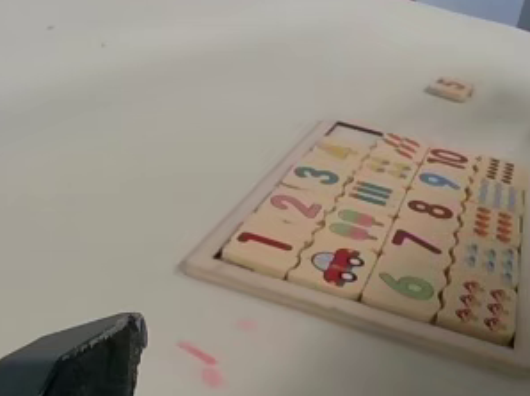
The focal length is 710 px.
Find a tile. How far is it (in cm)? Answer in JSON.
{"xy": [404, 288], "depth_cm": 28.0}
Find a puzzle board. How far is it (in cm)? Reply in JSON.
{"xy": [395, 235], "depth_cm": 31.8}
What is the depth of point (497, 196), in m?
0.37
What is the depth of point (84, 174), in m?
0.32
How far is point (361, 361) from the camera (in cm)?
24.2
